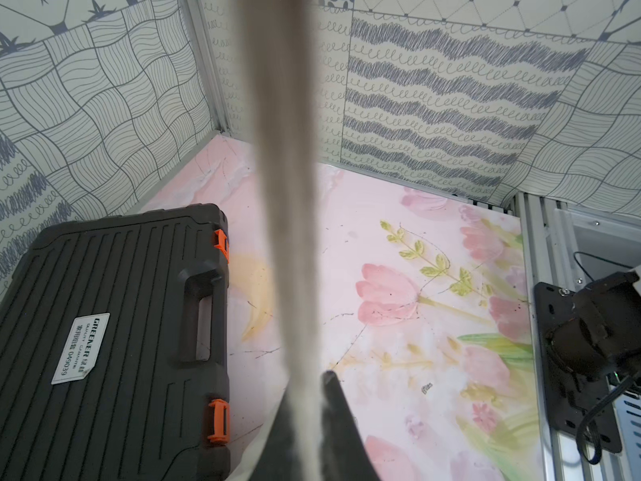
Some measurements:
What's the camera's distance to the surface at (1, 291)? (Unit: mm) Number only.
384
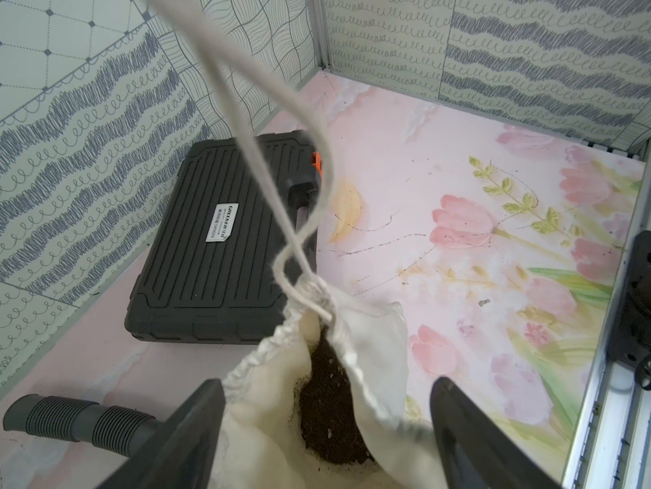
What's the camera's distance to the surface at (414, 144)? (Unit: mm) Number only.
566
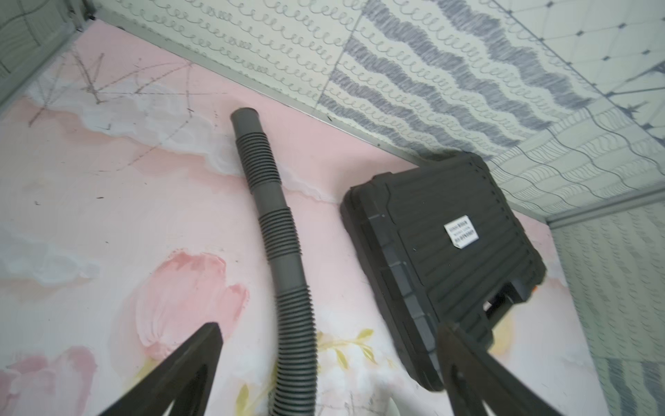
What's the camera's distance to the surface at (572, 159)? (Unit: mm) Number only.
517
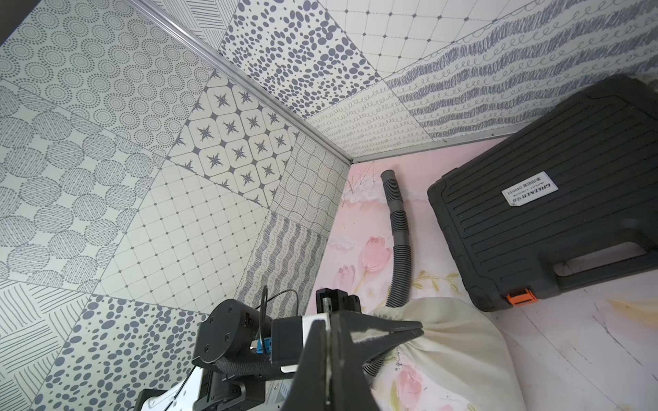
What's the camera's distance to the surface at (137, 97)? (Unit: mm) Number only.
614
